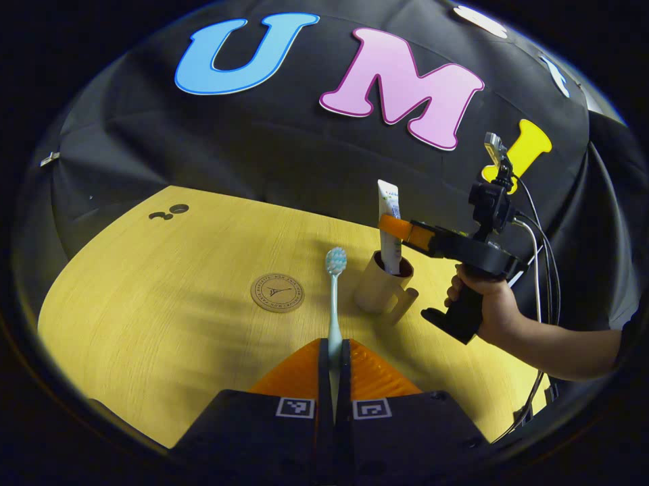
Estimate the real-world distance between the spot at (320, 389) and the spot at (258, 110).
~53.8 cm
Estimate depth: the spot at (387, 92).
~35.1 cm
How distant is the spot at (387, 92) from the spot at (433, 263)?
~51.2 cm
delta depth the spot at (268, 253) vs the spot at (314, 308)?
~9.3 cm
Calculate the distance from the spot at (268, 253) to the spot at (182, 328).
~24.0 cm
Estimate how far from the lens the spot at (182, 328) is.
~23.3 cm
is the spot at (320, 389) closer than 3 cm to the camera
Nope
